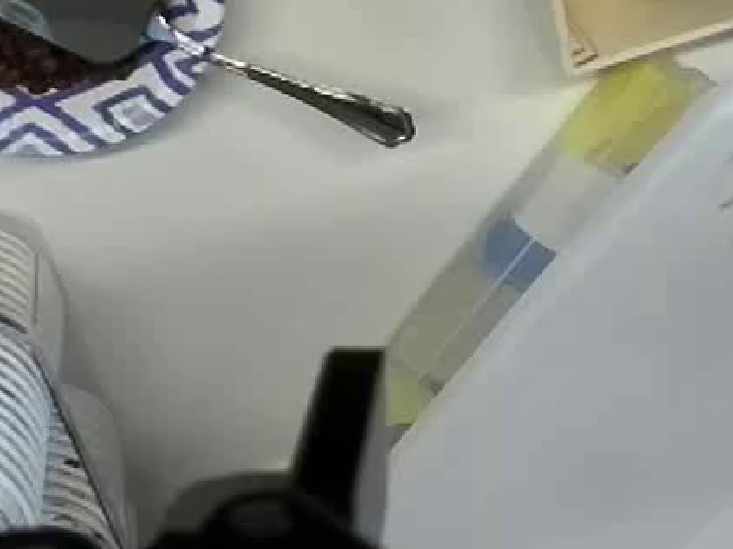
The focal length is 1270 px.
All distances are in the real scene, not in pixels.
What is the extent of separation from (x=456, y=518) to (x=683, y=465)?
0.382ft

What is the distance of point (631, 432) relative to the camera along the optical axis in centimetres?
60.5

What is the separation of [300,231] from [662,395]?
0.652ft

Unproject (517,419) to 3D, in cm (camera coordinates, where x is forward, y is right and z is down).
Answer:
(58.7, 7.1, 6.8)

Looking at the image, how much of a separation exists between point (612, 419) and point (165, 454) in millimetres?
259

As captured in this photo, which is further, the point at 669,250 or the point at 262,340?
the point at 262,340

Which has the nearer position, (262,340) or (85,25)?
(85,25)

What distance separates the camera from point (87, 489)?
1.941 ft

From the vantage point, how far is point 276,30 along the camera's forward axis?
1.927 ft

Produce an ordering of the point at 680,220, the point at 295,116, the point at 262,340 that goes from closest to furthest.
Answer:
the point at 680,220, the point at 295,116, the point at 262,340

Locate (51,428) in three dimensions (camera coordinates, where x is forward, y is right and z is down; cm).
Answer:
(55.7, -13.3, 6.6)

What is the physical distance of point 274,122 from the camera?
2.014 feet

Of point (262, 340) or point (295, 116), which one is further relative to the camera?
point (262, 340)

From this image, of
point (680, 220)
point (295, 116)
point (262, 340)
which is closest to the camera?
point (680, 220)

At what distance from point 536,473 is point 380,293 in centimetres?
13.3

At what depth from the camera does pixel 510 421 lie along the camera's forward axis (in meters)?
0.586

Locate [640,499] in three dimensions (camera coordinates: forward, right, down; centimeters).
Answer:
(63.3, 13.9, 11.4)

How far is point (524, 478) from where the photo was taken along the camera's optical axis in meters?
0.611

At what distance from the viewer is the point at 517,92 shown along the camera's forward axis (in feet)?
2.052

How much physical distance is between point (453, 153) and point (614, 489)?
186mm

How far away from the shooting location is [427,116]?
625mm

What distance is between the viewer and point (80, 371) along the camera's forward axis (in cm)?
67.8

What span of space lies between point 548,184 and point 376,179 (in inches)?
3.39
